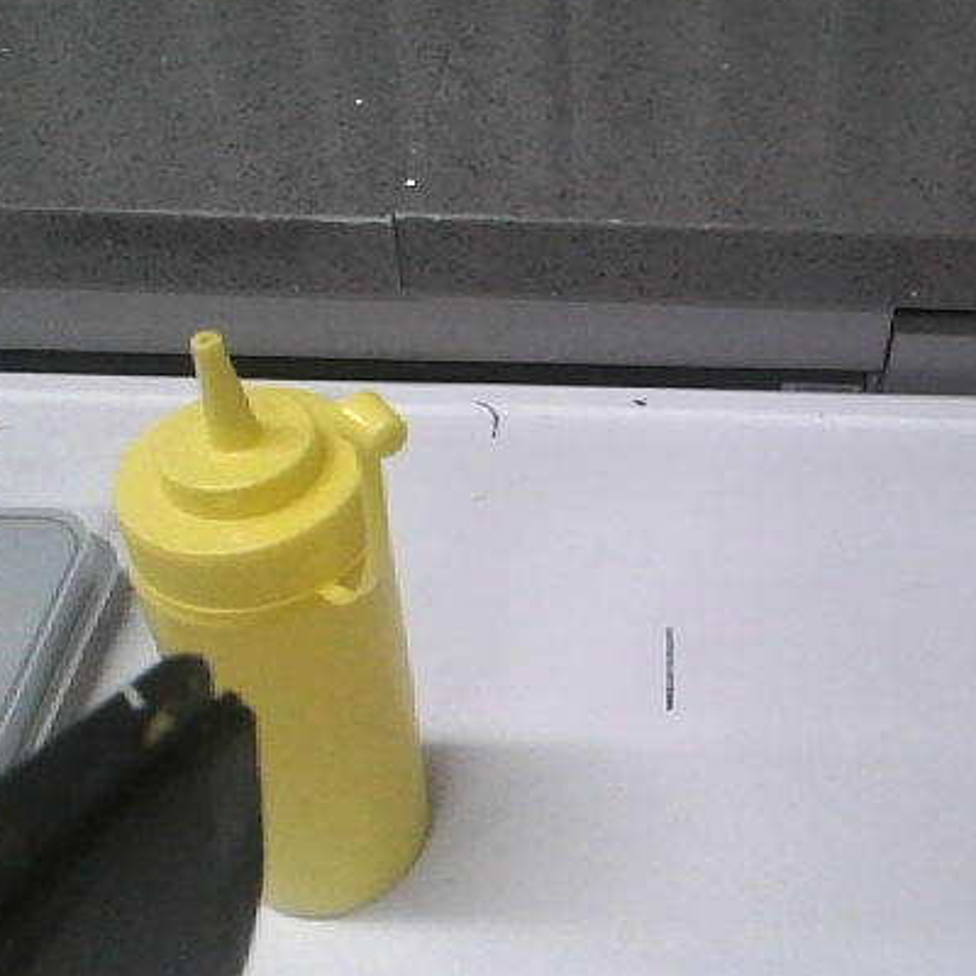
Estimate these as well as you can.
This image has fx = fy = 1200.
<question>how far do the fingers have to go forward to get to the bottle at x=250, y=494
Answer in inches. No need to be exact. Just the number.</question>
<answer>6</answer>
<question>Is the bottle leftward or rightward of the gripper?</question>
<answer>left</answer>
